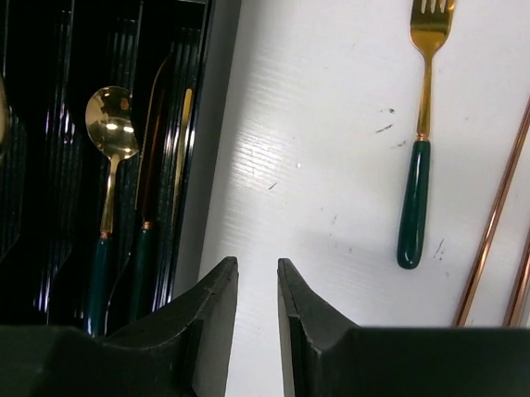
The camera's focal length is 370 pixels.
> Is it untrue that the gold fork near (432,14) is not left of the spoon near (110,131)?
no
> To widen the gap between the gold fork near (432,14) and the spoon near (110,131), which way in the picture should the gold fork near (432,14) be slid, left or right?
right
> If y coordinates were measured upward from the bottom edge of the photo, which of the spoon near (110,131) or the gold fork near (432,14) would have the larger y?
the gold fork
